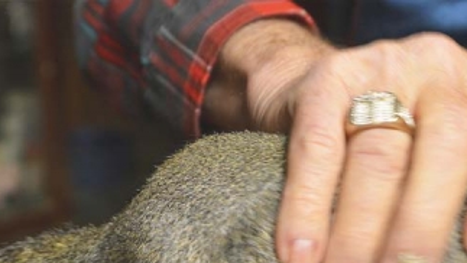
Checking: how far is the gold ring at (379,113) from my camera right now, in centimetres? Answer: around 48.2 cm
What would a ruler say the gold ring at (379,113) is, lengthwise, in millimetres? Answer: around 21 mm
